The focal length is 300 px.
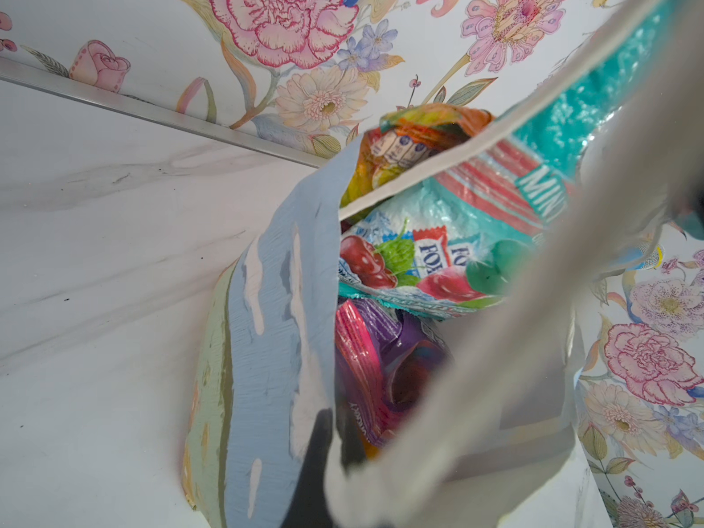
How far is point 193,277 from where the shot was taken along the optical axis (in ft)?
1.019

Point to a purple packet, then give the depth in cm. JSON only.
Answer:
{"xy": [385, 359], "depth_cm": 17.5}

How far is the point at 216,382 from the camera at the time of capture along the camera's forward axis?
0.175 metres

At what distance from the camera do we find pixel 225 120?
0.424 meters

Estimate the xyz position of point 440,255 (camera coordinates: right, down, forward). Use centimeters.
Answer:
(3.7, -0.4, 13.0)

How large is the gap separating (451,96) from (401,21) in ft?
0.548

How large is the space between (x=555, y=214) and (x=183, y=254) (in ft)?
1.062

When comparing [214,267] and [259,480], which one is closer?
[259,480]

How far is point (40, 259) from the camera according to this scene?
0.784 feet

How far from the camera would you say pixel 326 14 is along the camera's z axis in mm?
341

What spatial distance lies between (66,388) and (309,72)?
0.410 m

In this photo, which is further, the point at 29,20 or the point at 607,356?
the point at 607,356

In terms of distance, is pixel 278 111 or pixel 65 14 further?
pixel 278 111

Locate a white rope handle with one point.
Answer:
[514, 343]

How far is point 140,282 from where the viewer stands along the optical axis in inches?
11.00

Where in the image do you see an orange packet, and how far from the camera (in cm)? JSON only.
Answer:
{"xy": [403, 145], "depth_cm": 11.8}

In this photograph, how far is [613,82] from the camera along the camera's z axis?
9.3 centimetres

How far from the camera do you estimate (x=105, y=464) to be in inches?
8.83

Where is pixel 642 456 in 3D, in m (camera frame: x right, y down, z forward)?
(0.611, 0.378, 0.678)

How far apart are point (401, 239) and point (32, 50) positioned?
437 mm
